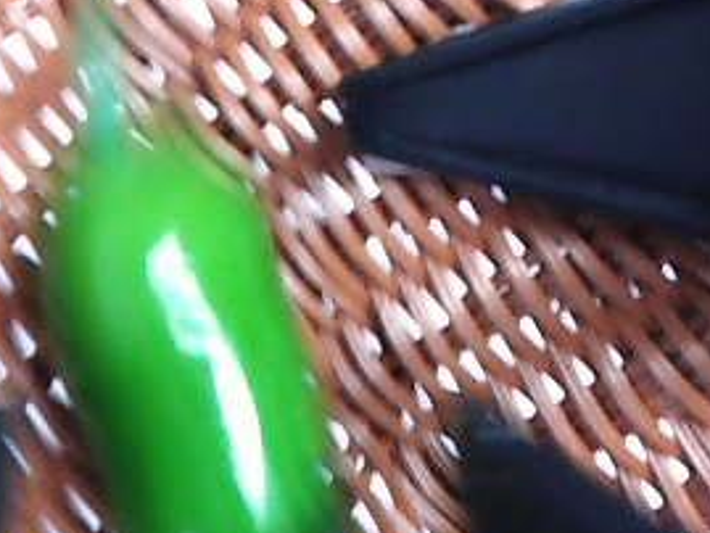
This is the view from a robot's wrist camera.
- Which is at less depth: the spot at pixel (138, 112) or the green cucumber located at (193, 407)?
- The green cucumber located at (193, 407).
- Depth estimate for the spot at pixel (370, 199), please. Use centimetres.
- 17.7 cm.
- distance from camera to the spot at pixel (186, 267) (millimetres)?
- 143 mm.
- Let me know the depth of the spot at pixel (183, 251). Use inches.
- 5.6 in.
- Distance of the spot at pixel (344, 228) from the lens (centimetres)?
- 17.8 cm.
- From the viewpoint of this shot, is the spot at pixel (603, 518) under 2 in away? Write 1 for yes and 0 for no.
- 0
